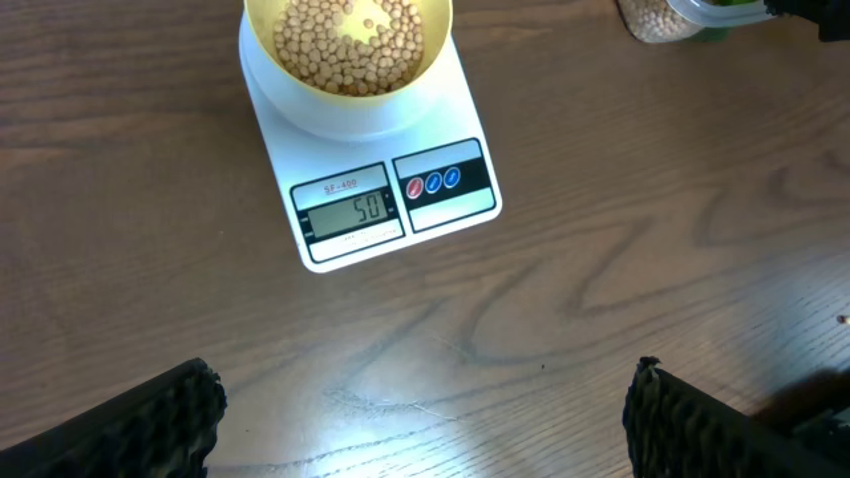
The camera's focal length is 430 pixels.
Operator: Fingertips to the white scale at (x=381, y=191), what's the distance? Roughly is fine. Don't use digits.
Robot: Twenty-two centimetres
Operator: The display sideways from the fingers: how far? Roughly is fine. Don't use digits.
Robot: Six centimetres left
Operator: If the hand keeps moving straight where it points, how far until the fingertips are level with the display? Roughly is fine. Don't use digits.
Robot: Twenty-one centimetres
